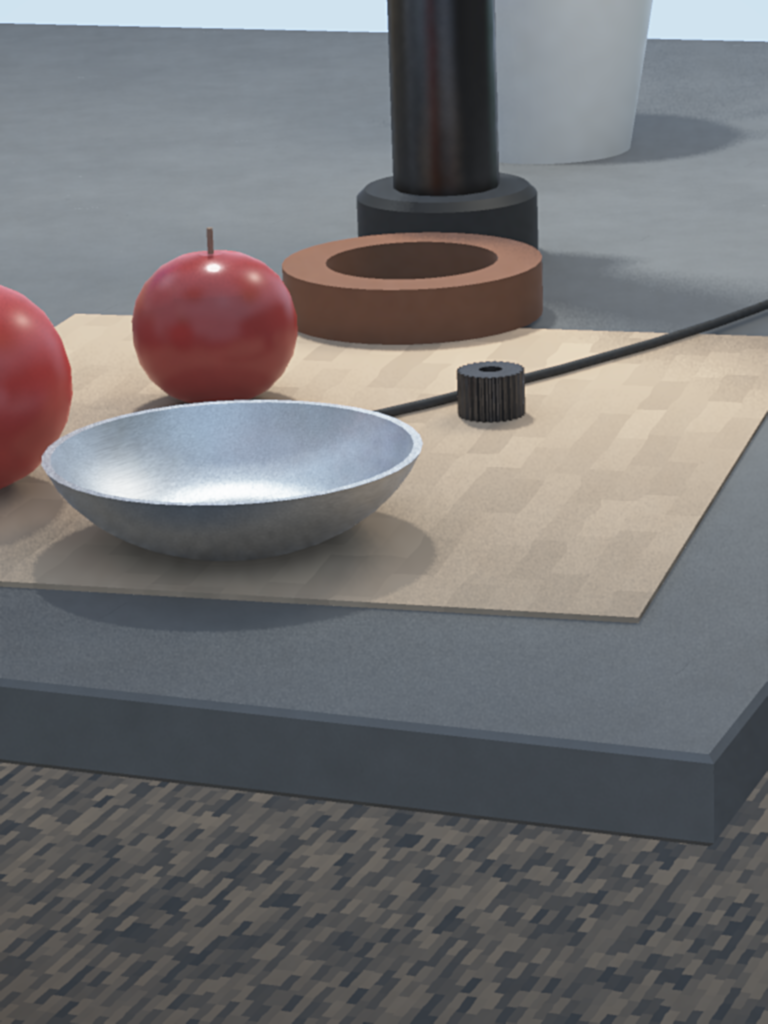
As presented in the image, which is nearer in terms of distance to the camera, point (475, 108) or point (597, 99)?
point (475, 108)

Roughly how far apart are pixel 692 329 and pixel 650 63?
735 mm

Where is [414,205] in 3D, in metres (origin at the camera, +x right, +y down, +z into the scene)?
(0.014, -0.142, 1.487)

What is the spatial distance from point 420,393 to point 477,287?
0.094 meters

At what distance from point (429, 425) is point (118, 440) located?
14.7cm

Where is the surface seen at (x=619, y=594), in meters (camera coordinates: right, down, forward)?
(0.076, 0.027, 1.036)

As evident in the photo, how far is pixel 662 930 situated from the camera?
246.8cm

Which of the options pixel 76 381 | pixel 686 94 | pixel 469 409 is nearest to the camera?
pixel 469 409

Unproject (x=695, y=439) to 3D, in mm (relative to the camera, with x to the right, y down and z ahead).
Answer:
(117, -27, 1207)

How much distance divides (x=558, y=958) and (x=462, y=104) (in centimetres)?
108.1

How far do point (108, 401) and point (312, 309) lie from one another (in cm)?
12.6

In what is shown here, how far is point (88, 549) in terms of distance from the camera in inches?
43.40

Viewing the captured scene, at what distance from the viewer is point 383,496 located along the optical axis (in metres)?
1.077

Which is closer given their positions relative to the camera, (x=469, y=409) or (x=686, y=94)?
(x=469, y=409)

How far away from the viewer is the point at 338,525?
42.13 inches

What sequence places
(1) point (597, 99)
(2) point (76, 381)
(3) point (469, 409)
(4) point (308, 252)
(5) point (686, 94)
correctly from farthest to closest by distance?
(5) point (686, 94) > (1) point (597, 99) > (4) point (308, 252) > (2) point (76, 381) > (3) point (469, 409)

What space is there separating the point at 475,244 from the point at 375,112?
503 mm

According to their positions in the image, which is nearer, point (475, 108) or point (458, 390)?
point (458, 390)

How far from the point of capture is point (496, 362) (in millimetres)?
1257

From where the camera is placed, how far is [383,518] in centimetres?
112.5

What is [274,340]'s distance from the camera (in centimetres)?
125.5

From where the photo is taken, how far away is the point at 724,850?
102.82 inches

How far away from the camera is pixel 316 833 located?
267.6cm
